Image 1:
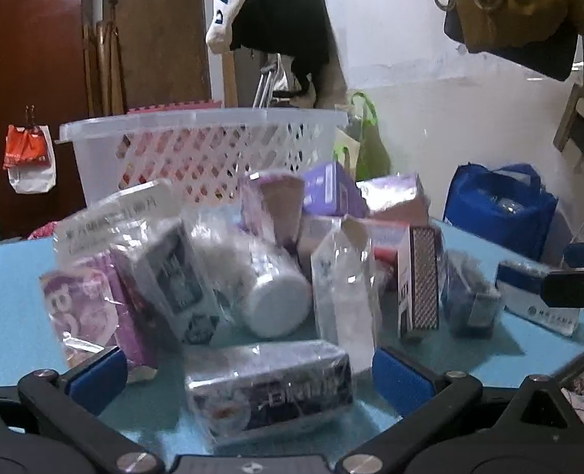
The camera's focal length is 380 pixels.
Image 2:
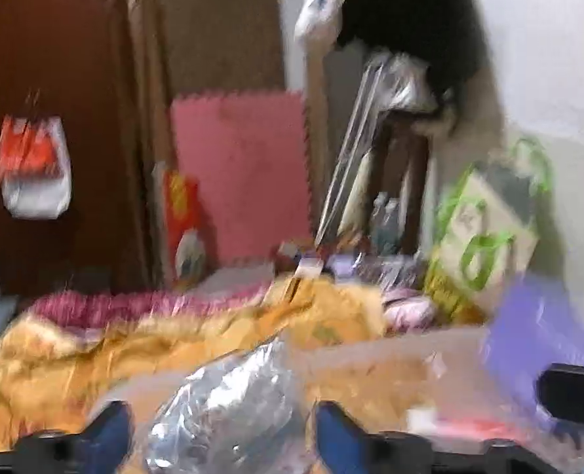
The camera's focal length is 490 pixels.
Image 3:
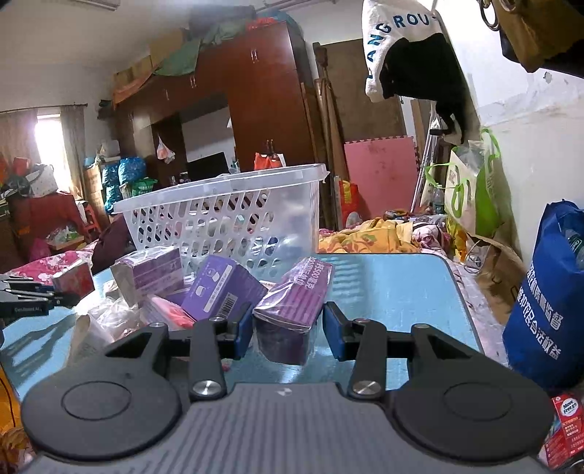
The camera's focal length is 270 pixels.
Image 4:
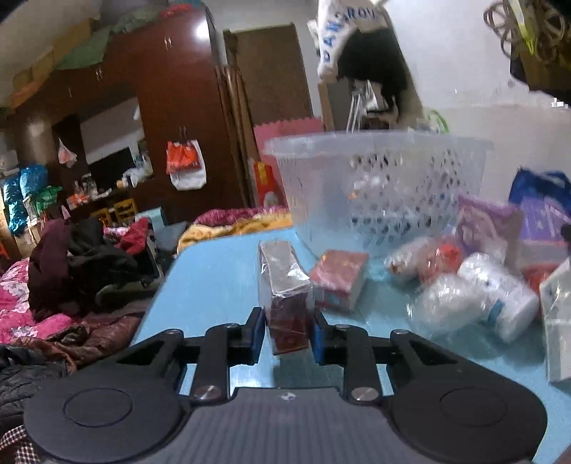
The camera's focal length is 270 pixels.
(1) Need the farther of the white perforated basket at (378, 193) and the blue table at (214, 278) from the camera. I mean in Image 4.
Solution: the blue table
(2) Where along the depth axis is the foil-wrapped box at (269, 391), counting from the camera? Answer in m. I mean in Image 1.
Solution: around 0.13 meters
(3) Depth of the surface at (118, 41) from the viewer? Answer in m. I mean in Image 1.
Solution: around 2.41 meters
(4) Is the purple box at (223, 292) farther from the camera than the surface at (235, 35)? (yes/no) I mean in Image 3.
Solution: no
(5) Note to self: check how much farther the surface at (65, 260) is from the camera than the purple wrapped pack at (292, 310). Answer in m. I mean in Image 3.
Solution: around 1.19 meters
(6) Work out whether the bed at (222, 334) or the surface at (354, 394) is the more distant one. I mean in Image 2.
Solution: the bed at (222, 334)
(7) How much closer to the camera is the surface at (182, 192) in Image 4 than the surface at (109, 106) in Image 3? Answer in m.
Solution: 0.70 meters
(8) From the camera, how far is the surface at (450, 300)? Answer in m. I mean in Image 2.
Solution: around 1.12 meters
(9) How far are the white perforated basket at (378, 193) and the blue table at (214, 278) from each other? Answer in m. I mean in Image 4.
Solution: around 0.19 meters
